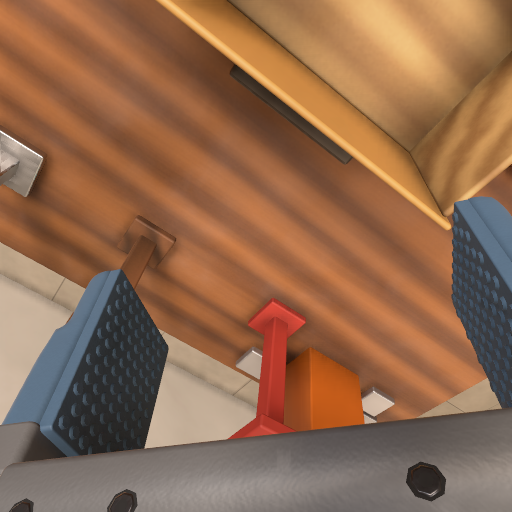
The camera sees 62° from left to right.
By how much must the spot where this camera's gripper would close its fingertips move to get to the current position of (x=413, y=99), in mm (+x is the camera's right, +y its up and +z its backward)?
(89, 107, -137)

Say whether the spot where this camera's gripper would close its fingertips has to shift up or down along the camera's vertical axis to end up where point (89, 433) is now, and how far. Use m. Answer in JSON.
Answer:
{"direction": "down", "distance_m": 0.032}

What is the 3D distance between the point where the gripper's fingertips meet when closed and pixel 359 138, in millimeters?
121

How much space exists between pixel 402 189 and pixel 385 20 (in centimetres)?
10.9

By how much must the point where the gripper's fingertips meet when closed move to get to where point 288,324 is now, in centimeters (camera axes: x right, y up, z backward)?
(2.0, -5.5, -26.7)

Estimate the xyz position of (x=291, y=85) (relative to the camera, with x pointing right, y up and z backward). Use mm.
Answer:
(17, 82, -204)

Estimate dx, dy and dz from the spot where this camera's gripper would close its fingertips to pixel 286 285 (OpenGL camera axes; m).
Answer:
(0.017, -0.017, -0.250)

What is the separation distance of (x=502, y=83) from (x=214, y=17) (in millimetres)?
162

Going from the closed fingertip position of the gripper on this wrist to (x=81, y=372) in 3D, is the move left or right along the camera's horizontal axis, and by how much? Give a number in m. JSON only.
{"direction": "left", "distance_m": 0.052}

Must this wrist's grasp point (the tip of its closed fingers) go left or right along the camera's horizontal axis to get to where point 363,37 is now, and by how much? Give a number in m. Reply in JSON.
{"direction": "right", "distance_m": 0.053}

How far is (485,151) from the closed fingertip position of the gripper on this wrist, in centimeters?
15.0

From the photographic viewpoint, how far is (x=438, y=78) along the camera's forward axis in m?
0.259

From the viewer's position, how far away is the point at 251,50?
0.659ft

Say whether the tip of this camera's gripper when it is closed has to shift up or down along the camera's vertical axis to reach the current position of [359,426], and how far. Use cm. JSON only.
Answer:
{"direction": "down", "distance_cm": 1.6}

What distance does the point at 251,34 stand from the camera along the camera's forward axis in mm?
226

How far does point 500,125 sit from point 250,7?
0.500ft

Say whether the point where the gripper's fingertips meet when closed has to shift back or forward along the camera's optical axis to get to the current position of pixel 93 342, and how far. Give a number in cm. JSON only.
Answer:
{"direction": "back", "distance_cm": 2.3}

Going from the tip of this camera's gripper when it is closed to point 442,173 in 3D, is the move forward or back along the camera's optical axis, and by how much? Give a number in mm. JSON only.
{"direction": "forward", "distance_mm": 108}

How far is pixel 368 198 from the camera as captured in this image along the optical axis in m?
0.325

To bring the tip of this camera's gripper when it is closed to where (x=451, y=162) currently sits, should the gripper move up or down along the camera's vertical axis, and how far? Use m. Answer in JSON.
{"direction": "up", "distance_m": 0.061}
